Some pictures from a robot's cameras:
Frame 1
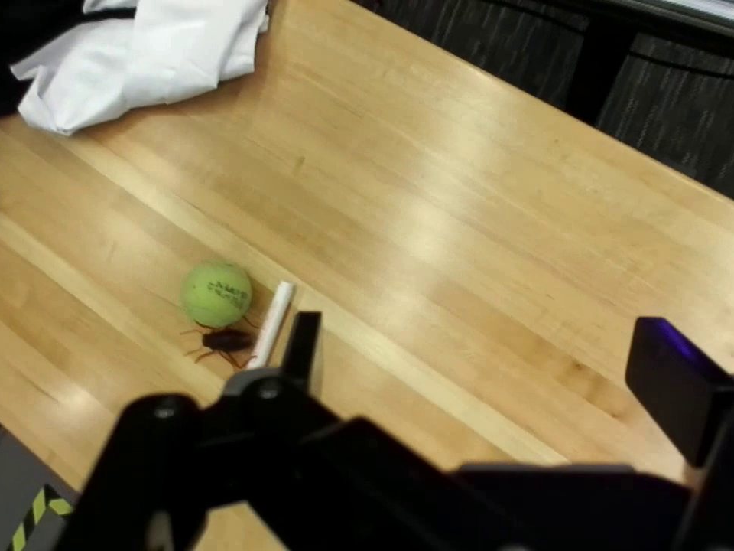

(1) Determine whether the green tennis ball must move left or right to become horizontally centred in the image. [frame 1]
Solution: right
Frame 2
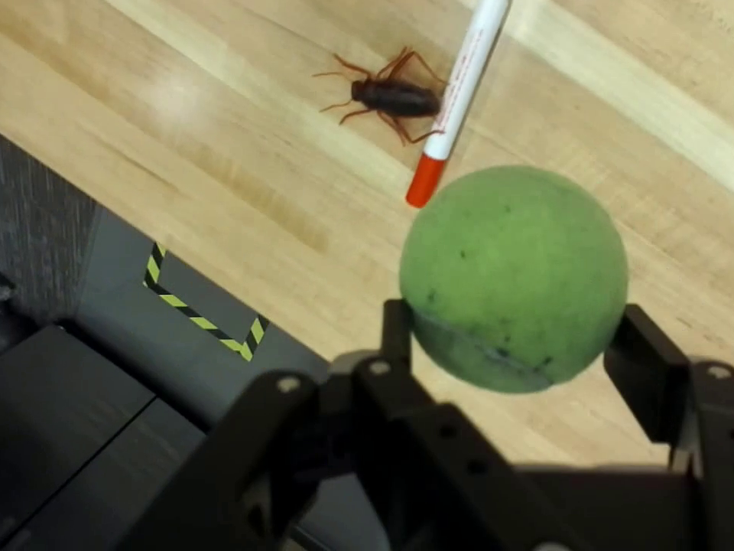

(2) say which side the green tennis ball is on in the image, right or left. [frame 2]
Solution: right
